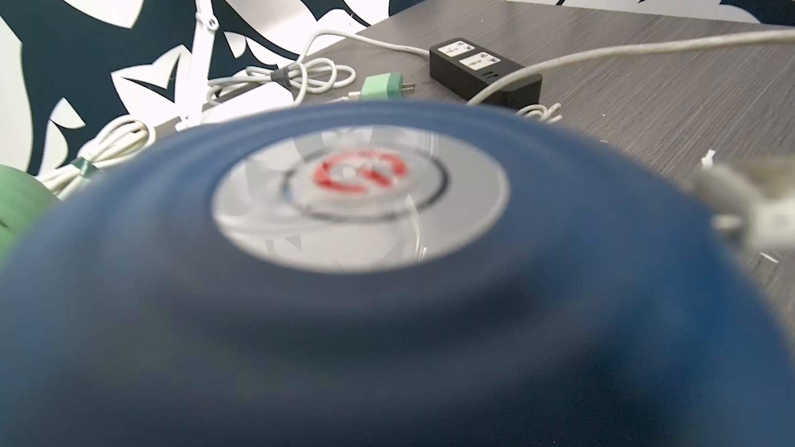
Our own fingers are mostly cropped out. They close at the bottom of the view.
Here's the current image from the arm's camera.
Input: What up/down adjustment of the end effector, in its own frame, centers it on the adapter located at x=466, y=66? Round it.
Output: 9 centimeters up.
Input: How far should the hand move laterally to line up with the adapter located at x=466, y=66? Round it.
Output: 11 centimeters right.
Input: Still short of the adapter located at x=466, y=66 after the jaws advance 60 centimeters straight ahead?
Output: No.
